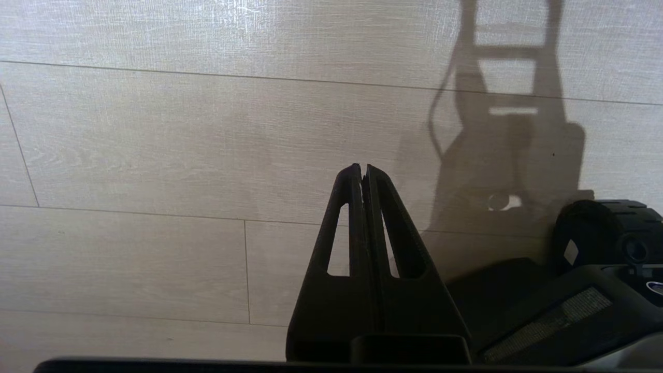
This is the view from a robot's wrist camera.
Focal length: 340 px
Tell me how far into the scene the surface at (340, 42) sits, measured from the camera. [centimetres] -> 39.2 cm
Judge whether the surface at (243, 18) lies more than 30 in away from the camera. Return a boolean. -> false
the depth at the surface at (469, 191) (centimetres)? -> 46.2 cm
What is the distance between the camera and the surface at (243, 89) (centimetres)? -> 41.3 cm
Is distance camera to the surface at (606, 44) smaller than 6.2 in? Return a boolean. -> false
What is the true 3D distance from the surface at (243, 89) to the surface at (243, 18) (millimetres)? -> 79 mm
